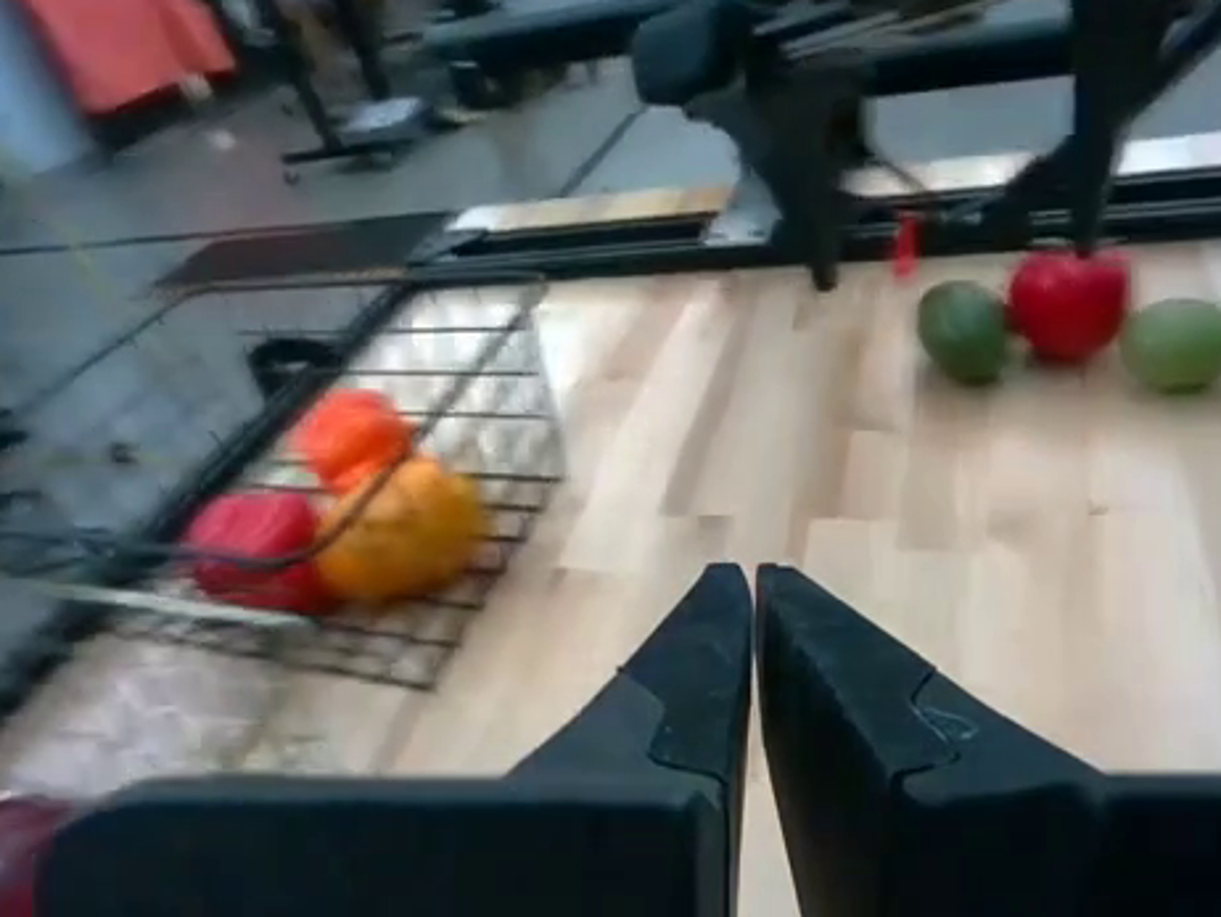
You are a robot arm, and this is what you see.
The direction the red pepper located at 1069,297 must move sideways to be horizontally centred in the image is left.
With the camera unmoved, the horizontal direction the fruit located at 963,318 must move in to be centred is left.
